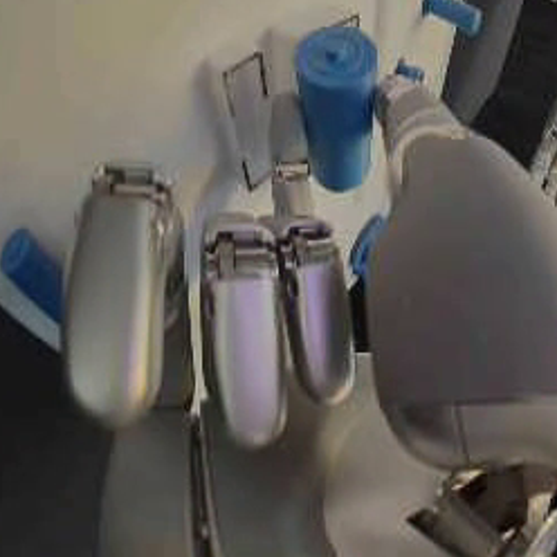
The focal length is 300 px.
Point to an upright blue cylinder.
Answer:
(335, 102)

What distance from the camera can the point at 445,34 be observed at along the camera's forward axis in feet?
0.713

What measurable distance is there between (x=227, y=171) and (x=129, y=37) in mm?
74

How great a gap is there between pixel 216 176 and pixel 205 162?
1.0 centimetres

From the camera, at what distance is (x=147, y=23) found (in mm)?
84

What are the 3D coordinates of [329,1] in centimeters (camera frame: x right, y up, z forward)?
(2.0, 10.8, 12.1)

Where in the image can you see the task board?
[72, 25]

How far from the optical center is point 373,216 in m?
0.323

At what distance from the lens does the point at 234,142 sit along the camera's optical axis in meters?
0.140

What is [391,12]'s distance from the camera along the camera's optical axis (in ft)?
0.491

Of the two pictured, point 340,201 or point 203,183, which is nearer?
point 203,183

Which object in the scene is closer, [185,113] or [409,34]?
[185,113]

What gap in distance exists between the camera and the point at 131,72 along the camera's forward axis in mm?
91

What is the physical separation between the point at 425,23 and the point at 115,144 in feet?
0.735

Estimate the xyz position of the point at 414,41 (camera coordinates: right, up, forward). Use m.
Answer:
(0.099, 0.142, 0.182)

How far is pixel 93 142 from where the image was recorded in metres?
0.097

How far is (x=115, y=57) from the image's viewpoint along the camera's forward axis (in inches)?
3.33

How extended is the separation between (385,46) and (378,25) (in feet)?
0.055

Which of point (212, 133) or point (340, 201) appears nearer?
point (212, 133)
